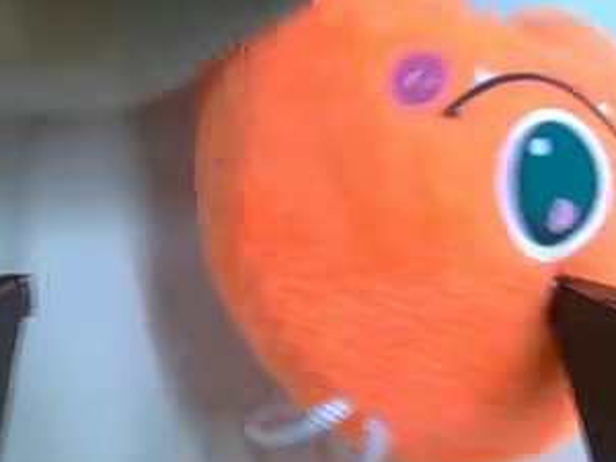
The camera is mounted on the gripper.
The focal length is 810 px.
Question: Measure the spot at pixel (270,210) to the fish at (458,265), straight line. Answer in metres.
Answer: approx 0.027 meters

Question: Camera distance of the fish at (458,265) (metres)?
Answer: It's roughly 0.108 meters from the lens.

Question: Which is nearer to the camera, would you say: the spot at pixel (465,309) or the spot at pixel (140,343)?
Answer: The nearer one is the spot at pixel (465,309).

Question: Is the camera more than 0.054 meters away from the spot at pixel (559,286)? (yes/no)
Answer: yes

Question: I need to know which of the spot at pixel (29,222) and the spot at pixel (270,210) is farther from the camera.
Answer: My answer is the spot at pixel (29,222).

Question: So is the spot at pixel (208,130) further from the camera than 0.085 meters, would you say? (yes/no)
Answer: yes

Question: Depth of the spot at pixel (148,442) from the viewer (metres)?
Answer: About 0.130 meters.

